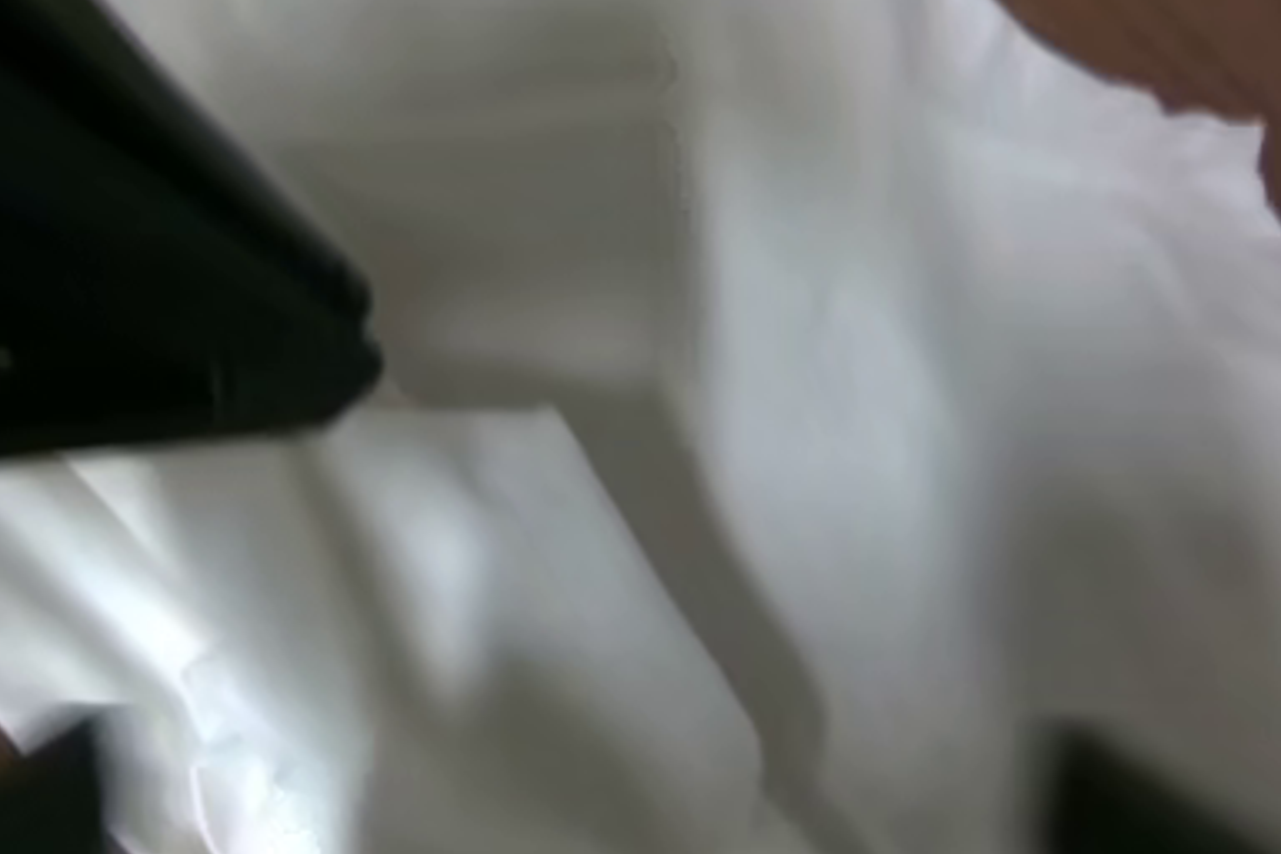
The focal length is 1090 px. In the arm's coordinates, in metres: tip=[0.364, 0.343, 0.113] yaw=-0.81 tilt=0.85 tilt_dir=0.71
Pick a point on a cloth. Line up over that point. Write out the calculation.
Cloth: at (909, 445)
Where the gripper would land: (542, 845)
Gap right in the picture ~ 0.080 m
Gap up in the picture ~ 0.083 m
Picture right, in the arm's axes = (cos(yaw), sin(yaw)) = (cos(-0.81), sin(-0.81)) = (0.689, -0.724)
Picture up, in the arm's axes = (-sin(yaw), cos(yaw)) = (0.724, 0.689)
Move = gap right * picture right + gap up * picture up = 0.080 * (0.689, -0.724) + 0.083 * (0.724, 0.689) = (0.115, -0.001) m
Target = tip + move = (0.364, 0.343) + (0.115, -0.001) = (0.479, 0.342) m
Distance to move = sqrt(0.115**2 + (-0.001)**2) = 0.115 m
Lined up before moving (within 0.02 m)? 0.115 >= 0.02, so no
